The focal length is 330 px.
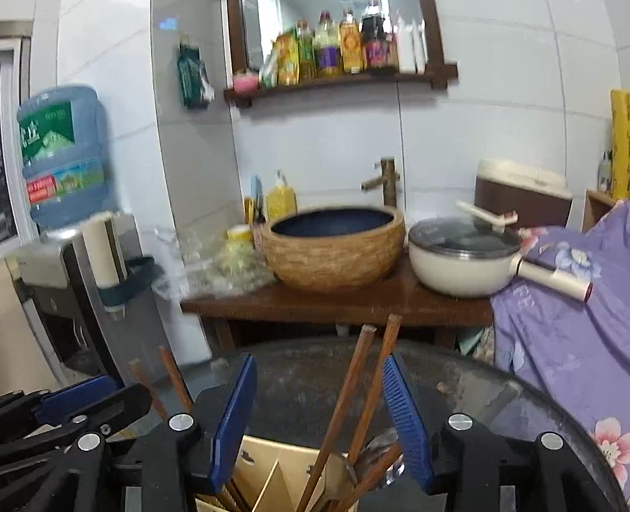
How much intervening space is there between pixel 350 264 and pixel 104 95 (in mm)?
869

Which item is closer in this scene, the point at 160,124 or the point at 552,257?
the point at 552,257

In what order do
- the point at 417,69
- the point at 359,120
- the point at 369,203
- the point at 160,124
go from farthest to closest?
the point at 369,203, the point at 359,120, the point at 417,69, the point at 160,124

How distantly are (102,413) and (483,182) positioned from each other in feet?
3.047

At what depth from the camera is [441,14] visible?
0.786m

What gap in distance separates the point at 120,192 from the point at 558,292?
3.825ft

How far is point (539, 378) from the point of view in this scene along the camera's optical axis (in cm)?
51.7

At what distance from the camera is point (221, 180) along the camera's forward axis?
1053 mm

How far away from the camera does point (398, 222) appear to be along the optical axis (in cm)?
78.2

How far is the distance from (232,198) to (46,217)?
64.5 centimetres

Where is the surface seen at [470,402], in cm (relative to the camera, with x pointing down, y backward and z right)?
(21.2, -40.5, 23.0)

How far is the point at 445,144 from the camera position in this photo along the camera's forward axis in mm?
949

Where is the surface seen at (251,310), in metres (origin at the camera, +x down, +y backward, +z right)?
(0.133, -0.782, -0.157)

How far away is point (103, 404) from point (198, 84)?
0.920 metres

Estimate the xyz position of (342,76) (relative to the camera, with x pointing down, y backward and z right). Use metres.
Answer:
(-0.536, -0.868, 0.079)

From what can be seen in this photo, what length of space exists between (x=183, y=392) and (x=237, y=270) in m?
0.649

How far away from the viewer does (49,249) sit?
621 mm

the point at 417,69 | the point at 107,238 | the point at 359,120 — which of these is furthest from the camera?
the point at 359,120

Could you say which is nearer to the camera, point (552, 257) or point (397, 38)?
point (552, 257)

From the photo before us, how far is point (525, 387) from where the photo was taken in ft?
1.318

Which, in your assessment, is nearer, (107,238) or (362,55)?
(107,238)

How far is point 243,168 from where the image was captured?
1.149 metres

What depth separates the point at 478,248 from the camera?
24.97 inches
